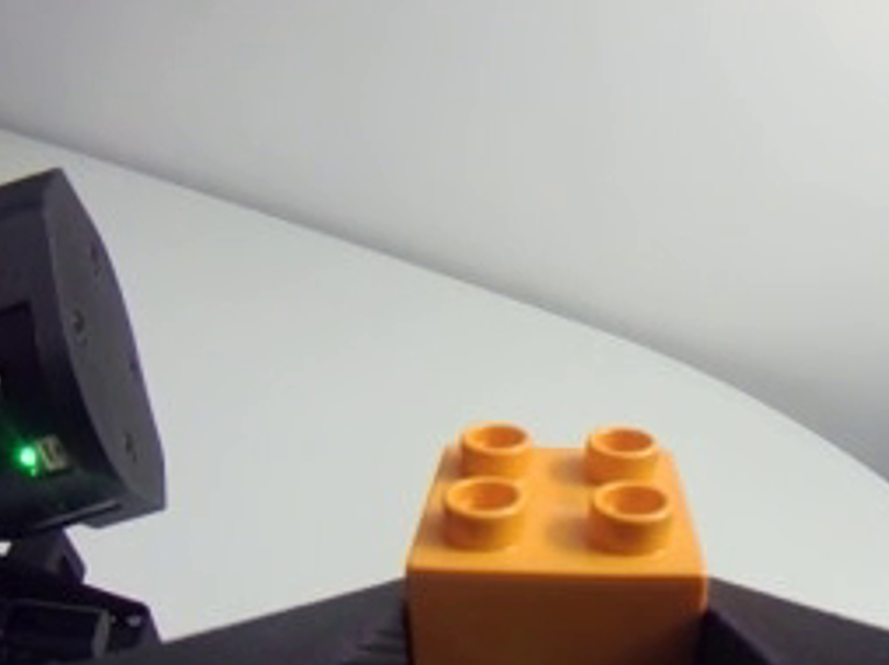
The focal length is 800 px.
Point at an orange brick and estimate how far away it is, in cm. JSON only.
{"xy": [551, 558], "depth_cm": 8.5}
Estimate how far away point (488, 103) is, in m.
0.72
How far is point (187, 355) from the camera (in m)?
0.52
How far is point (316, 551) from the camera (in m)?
0.42
